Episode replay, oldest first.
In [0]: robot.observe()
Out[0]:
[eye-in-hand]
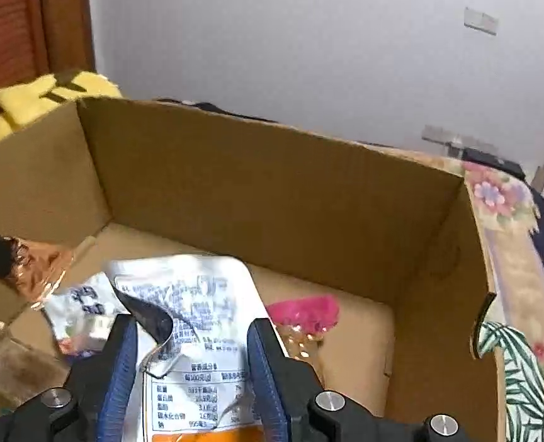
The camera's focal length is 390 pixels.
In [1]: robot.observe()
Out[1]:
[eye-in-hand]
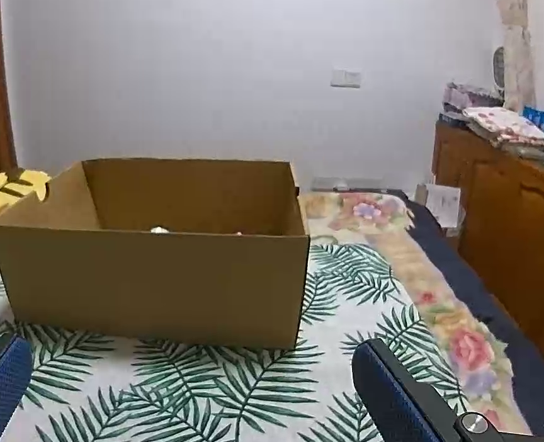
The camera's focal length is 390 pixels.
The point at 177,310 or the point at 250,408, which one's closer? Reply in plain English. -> For the point at 250,408 versus the point at 177,310, closer to the camera is the point at 250,408.
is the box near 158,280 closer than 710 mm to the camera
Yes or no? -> Yes
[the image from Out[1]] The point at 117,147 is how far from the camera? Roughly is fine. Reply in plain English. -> Measured from the camera, the point at 117,147 is 2059 mm away.
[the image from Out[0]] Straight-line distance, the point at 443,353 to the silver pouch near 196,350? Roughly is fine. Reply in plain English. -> The distance separating the point at 443,353 and the silver pouch near 196,350 is roughly 128 mm.
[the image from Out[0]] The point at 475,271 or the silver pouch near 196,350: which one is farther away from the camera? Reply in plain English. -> Measured from the camera, the farther of the point at 475,271 and the silver pouch near 196,350 is the point at 475,271.
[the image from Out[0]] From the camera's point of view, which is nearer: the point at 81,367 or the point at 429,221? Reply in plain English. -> The nearer to the camera, of the point at 81,367 and the point at 429,221, is the point at 81,367.
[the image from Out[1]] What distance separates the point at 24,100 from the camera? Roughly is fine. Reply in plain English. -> The point at 24,100 lies at roughly 1876 mm from the camera.
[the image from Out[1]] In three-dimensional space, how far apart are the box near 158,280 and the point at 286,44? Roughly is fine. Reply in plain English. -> A straight line from the box near 158,280 to the point at 286,44 would be 1877 mm long.
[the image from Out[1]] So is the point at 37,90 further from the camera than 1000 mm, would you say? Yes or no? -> Yes
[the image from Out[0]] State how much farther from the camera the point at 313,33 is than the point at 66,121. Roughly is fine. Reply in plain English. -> The depth of the point at 313,33 minus the depth of the point at 66,121 comes out to 1368 mm.
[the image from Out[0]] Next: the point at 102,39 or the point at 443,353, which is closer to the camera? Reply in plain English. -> Checking the point at 102,39 against the point at 443,353, the one with less depth is the point at 443,353.
